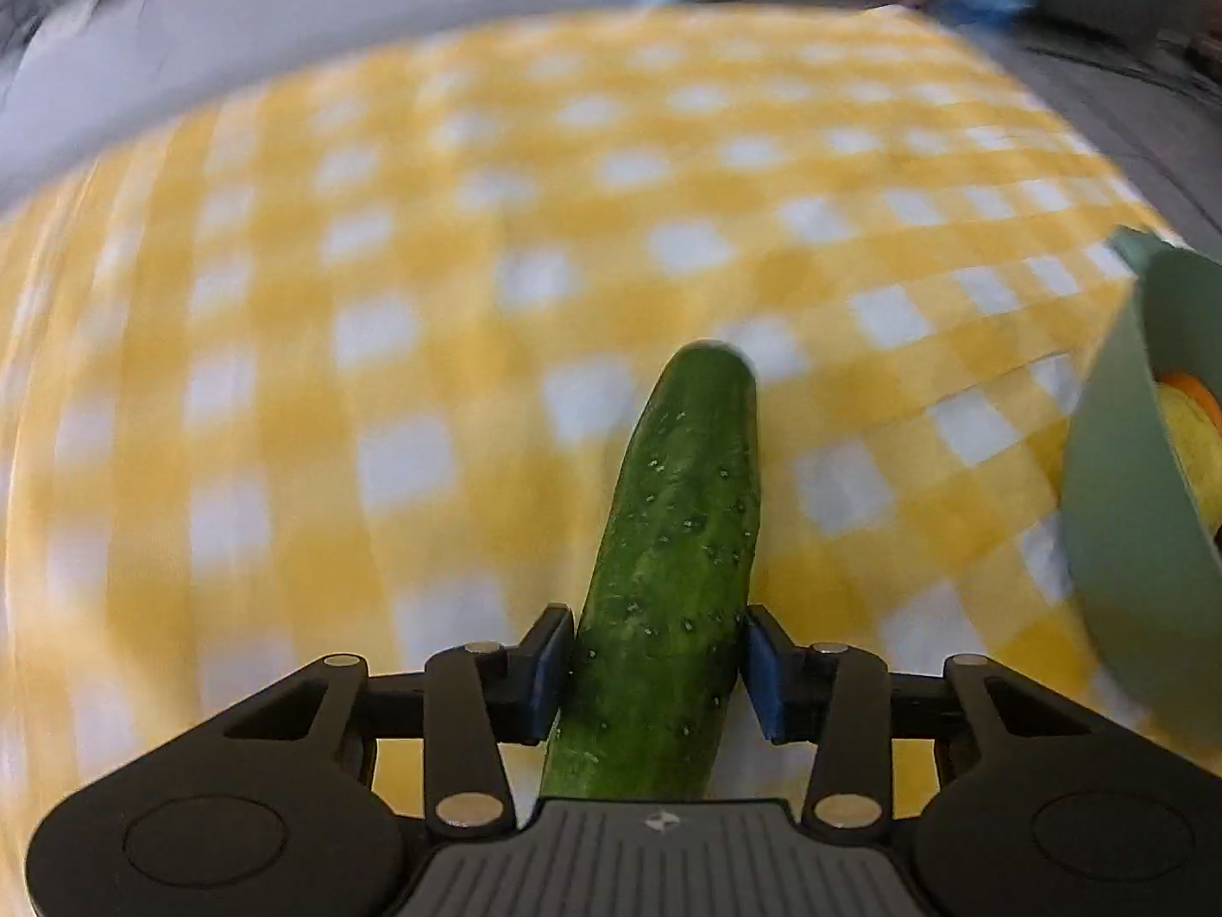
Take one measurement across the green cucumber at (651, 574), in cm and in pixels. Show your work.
Real size ≈ 3.4 cm
Edges: (595, 561), (747, 597)
Size in the image = √((747 - 595)² + (597 - 561)²) = 156 px
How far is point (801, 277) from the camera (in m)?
0.237
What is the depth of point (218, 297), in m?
0.202
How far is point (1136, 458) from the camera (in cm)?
13.3
